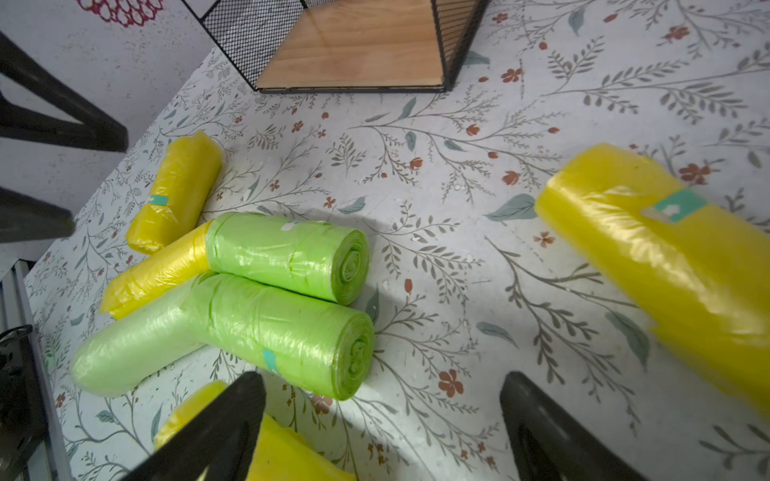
If the yellow trash-bag roll @ 167,217 is tapped gently on its right side as the camera sees it, so it shifts a bit, are the green roll @ 309,257 and the yellow trash-bag roll @ 167,217 closer together or further apart afterwards?
further apart
If this photo is mirrored horizontally, which side of the yellow trash-bag roll @ 167,217 will the green roll @ 309,257 be on, right or left?
left
